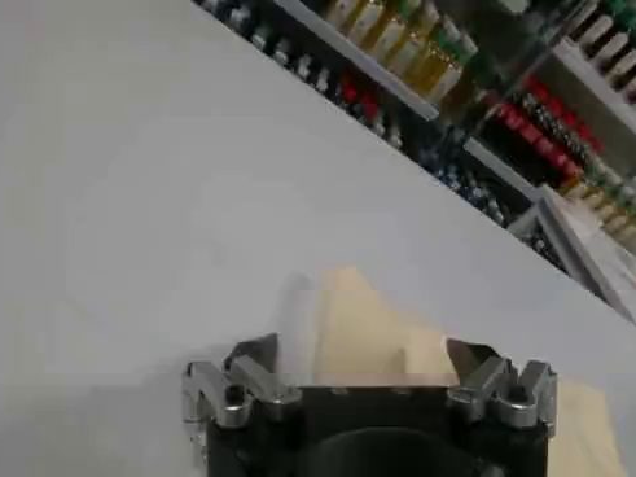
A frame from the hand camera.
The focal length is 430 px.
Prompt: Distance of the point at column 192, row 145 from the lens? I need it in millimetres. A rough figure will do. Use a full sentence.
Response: The point at column 192, row 145 has a depth from the camera of 304 millimeters.

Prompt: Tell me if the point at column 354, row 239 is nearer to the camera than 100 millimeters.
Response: no

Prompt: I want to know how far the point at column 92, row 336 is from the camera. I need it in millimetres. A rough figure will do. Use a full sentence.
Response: In this image, the depth of the point at column 92, row 336 is roughly 175 millimeters.

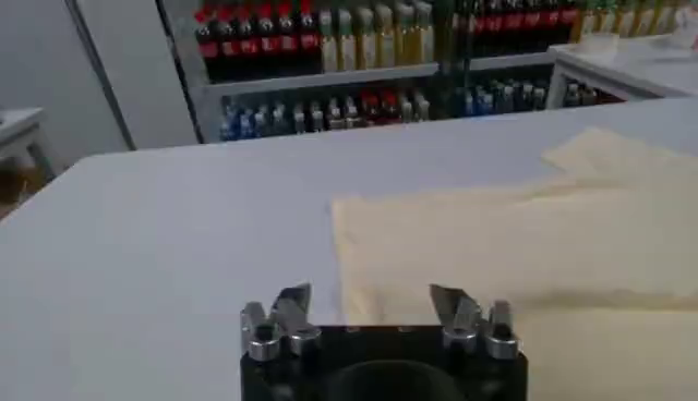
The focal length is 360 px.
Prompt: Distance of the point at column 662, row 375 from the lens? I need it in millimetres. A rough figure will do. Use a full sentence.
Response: The point at column 662, row 375 has a depth from the camera of 256 millimeters.

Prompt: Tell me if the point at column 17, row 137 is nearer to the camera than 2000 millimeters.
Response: yes

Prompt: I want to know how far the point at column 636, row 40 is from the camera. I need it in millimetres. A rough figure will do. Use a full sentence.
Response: In this image, the depth of the point at column 636, row 40 is roughly 1189 millimeters.

